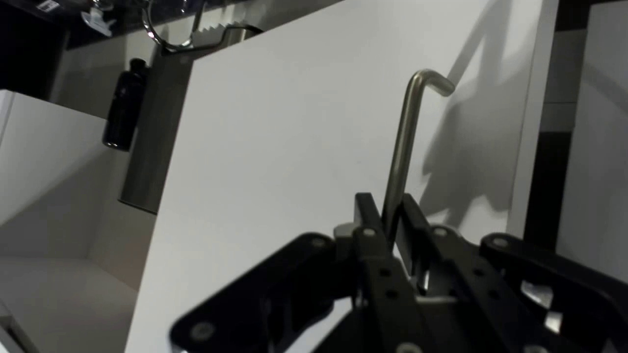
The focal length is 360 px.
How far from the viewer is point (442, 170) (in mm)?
212

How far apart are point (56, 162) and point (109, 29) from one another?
478 mm

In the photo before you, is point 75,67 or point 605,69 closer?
point 605,69

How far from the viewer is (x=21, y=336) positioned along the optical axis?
2.108ft

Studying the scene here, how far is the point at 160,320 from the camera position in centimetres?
38.6

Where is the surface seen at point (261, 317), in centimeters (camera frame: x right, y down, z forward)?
(-1.4, 3.5, 8.9)

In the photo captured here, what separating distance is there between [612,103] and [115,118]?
1.244m

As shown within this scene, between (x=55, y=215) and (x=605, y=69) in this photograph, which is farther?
(x=55, y=215)

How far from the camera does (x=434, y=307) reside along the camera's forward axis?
3.67 inches

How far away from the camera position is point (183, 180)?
411 mm

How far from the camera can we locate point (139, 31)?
1.434 m

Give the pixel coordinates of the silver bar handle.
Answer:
(405, 142)

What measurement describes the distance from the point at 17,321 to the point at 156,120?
46.5cm

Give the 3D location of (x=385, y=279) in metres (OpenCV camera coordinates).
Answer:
(0.018, 0.027, 0.095)

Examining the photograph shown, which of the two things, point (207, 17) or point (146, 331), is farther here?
point (207, 17)

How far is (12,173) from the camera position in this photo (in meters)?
1.103

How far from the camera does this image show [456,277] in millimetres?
96

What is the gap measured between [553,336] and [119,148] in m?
1.274
